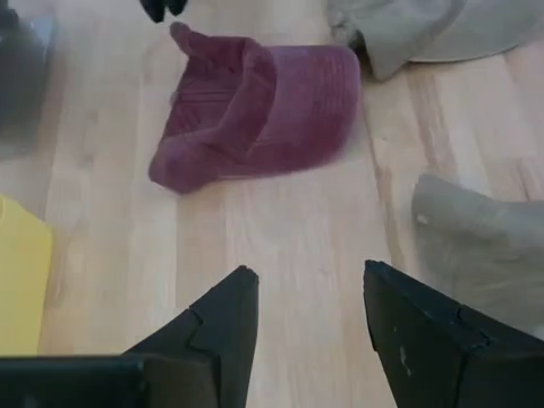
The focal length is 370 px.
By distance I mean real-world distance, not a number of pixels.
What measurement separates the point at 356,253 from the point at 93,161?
0.283m

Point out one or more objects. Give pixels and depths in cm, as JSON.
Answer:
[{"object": "maroon hat", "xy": [254, 108], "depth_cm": 31.3}]

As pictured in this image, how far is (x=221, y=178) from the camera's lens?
0.352 meters

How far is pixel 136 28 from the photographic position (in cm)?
44.5

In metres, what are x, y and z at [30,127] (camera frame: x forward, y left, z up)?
(0.415, 0.274, 0.087)

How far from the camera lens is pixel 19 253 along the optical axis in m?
0.313

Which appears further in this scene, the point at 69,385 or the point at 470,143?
the point at 470,143

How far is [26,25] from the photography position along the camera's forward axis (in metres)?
0.475

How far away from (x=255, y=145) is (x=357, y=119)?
105 millimetres

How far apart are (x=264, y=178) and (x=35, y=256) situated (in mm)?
221

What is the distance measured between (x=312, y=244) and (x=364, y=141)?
0.362 ft

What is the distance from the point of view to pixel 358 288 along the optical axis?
298mm

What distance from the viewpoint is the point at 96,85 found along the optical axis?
42.2 centimetres

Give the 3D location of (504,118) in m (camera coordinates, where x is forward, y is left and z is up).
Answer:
(0.330, -0.212, 0.078)

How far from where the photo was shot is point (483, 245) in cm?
26.6

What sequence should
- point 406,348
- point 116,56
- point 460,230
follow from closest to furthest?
1. point 406,348
2. point 460,230
3. point 116,56

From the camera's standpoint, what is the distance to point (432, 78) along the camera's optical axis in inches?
14.03

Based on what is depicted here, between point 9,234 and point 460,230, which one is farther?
point 9,234
